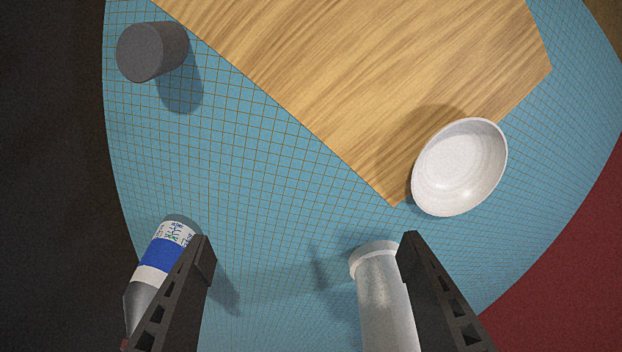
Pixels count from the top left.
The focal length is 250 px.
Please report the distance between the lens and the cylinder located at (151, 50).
Maybe 159 millimeters.
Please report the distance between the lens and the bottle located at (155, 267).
Maybe 246 millimeters.
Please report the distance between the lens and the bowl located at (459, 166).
Maybe 279 millimeters.
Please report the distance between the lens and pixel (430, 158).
Maybe 272 millimeters.
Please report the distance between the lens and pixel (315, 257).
Maybe 373 millimeters.
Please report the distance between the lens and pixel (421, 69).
Maybe 221 millimeters.
